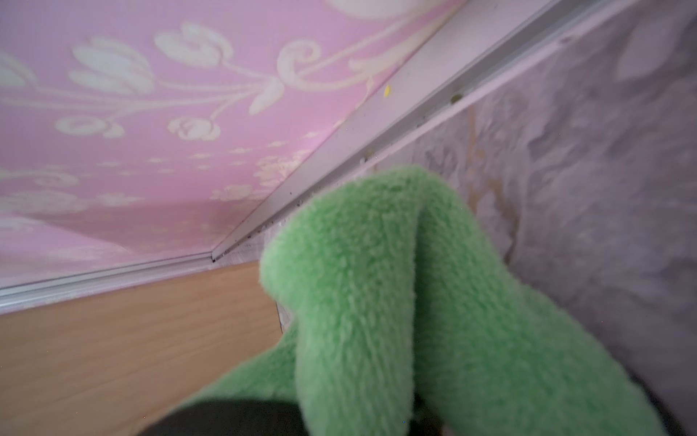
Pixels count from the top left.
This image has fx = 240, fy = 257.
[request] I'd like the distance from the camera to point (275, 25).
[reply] 8.4 cm.
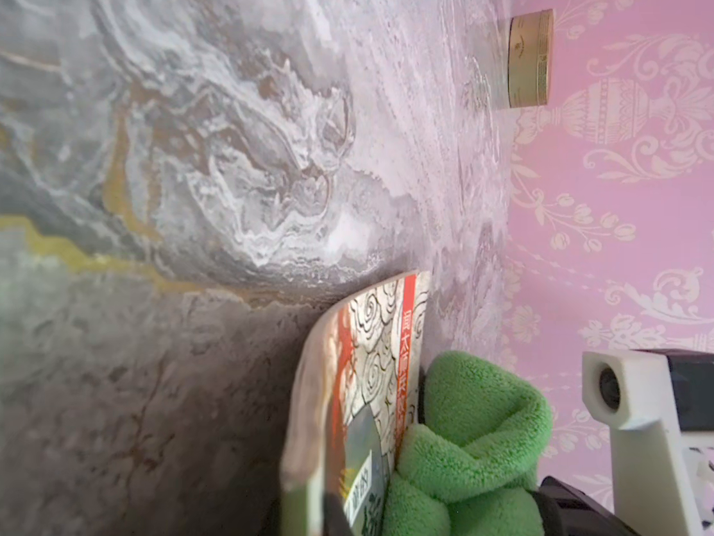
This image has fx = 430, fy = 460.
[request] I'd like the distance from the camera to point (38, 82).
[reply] 5.6 cm.
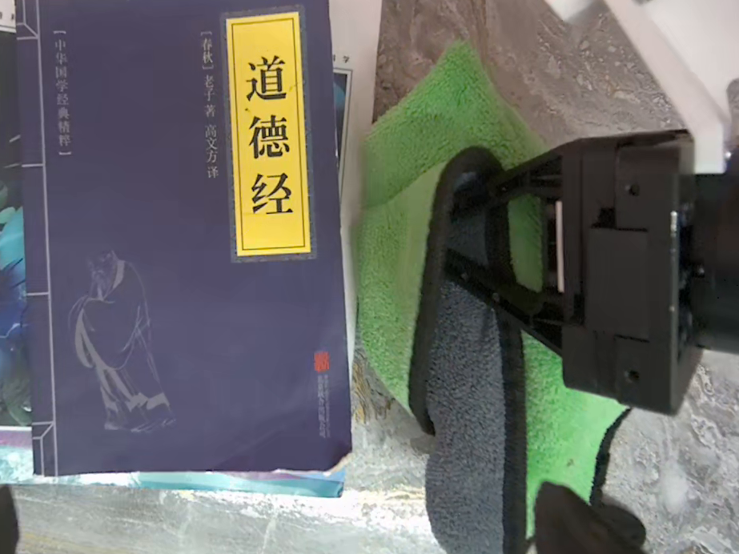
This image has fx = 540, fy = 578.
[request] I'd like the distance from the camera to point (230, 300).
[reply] 21.4 cm.
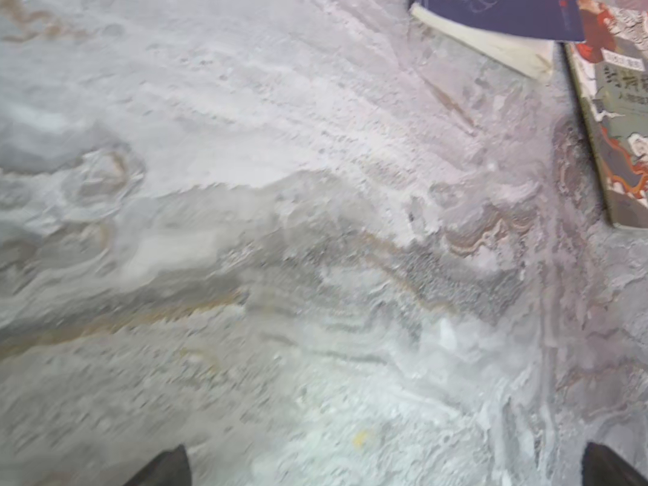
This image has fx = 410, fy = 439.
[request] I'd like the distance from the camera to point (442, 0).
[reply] 27.0 cm.
